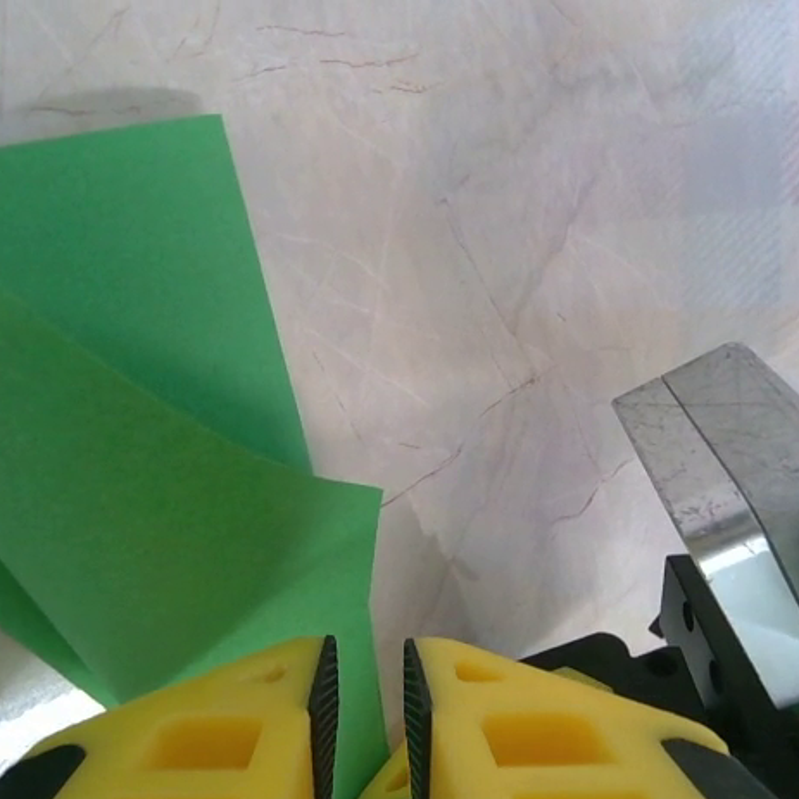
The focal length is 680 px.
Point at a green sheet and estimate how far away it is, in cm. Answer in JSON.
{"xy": [161, 551], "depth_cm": 10.8}
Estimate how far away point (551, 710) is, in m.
0.070
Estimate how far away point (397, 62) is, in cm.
14.0
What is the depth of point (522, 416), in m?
0.185
